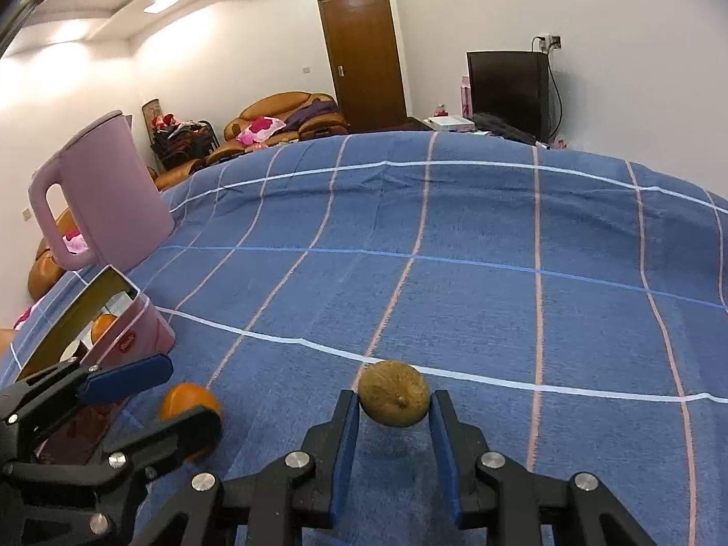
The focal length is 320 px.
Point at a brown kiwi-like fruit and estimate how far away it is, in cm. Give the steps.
Pixel: (394, 394)
Opposite edges: (358, 393), (429, 393)
Span in pixels = 429 − 358 = 71 px
Actual span ≈ 2.7 cm
Depth = focal length × actual span ÷ span in pixels = 320 × 2.7 ÷ 71 = 12.2 cm
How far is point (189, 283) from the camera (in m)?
0.251
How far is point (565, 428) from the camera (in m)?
0.121
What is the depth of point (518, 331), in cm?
16.4
